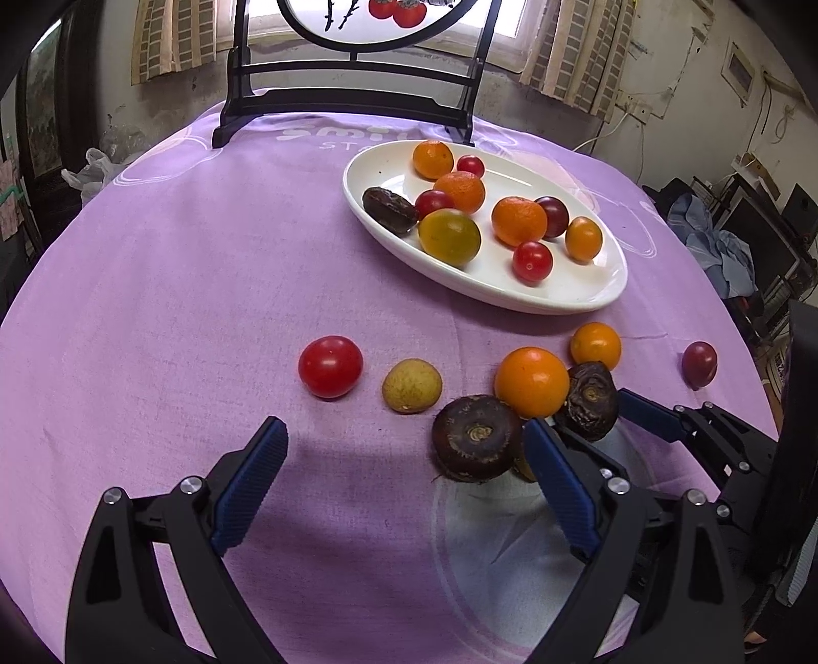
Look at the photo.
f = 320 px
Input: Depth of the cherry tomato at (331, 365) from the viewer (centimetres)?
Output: The depth is 13.7 centimetres.
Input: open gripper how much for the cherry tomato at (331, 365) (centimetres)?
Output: I'd estimate 3.0 centimetres.
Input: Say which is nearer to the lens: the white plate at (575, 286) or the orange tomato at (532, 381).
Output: The closer one is the orange tomato.
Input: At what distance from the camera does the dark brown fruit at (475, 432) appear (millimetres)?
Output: The camera is 132 millimetres from the dark brown fruit at (475, 432).
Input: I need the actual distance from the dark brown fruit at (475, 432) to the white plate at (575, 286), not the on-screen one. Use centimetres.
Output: About 16.7 centimetres apart.
